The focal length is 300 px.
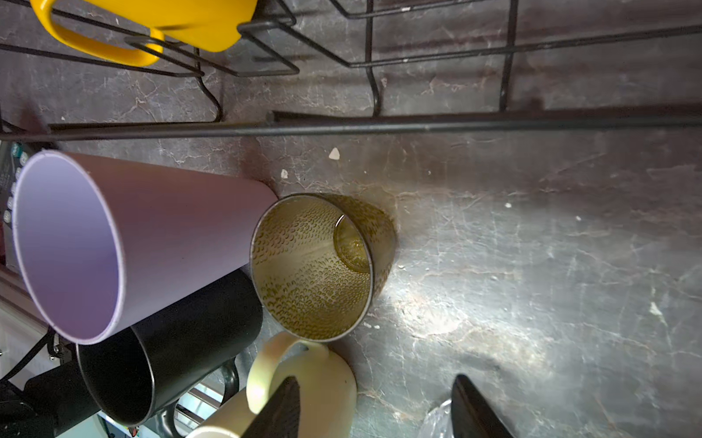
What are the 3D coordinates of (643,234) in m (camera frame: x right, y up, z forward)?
(0.164, -0.008, 0.153)

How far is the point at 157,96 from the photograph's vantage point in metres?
0.298

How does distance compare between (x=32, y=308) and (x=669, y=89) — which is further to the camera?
(x=32, y=308)

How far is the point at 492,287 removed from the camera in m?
0.189

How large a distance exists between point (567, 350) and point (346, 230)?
0.163 meters

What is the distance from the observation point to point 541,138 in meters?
0.169

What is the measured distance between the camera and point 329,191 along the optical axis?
0.231m

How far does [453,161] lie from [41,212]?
23.5cm

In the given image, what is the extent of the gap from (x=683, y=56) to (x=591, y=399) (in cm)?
18.6

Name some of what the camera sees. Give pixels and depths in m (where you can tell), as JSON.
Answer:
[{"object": "bench", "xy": [593, 241], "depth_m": 0.163}, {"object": "brown glass", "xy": [314, 265]}]

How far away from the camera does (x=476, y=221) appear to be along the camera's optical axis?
0.620 feet

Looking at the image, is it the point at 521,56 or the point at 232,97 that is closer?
the point at 521,56

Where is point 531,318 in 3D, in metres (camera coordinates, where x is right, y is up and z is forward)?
(0.117, -0.060, 0.181)

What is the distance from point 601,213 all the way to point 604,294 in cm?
4.5

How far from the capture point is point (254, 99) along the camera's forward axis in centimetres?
25.1

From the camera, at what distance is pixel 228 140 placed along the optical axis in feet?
0.878

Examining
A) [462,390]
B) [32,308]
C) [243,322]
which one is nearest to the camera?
[462,390]

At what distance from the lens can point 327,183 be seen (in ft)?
0.760
